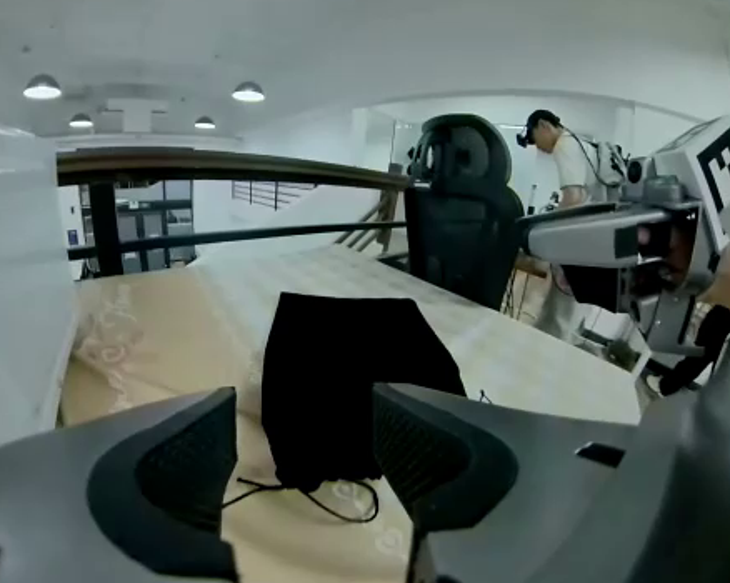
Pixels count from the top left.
1. Range to the point at (x=237, y=90)? No need to be exact. Say it as you would aloud.
two hundred seventy-one centimetres
2. Range to the point at (x=477, y=64)? No need to be exact. Say it as you would aloud.
two hundred twenty-three centimetres
3. Range to the point at (x=350, y=174)? No need to be exact. Say it as you would aloud.
eighty-six centimetres
4. Range to the point at (x=355, y=195)? No need to be exact. Say it as you would aloud.
two hundred ninety-two centimetres
